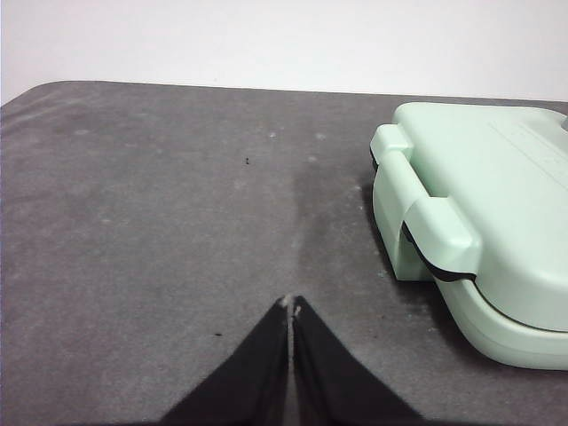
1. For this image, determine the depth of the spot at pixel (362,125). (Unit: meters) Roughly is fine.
Approximately 0.57 meters
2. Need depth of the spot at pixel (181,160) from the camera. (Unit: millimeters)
Approximately 452 millimeters
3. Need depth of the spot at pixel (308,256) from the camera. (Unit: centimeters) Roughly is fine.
Approximately 32 centimeters
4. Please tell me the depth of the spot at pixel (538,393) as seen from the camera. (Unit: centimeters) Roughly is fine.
Approximately 23 centimeters
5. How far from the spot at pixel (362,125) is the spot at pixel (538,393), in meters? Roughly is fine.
Approximately 0.41 meters
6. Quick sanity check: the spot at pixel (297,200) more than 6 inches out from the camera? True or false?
True
